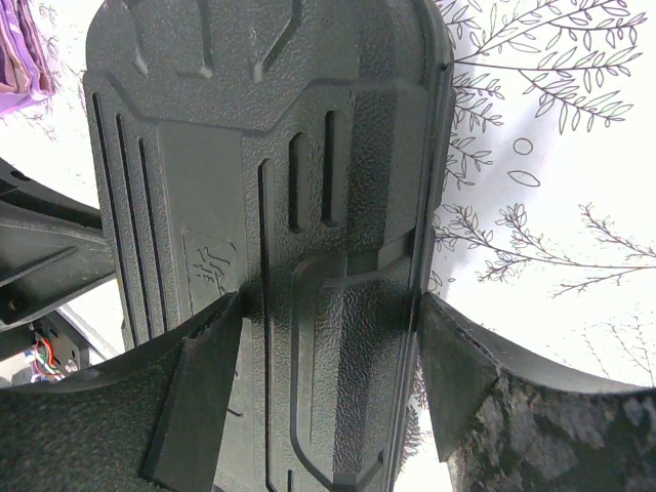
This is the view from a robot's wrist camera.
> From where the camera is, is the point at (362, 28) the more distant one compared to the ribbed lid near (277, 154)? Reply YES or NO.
NO
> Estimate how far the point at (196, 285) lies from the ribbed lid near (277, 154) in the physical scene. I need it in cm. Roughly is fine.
approx. 7 cm
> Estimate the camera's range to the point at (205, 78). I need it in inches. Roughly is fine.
approx. 5 in
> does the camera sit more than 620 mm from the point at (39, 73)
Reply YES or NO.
NO
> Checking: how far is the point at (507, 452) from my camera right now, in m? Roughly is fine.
approx. 0.07 m
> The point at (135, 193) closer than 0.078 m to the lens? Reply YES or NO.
NO
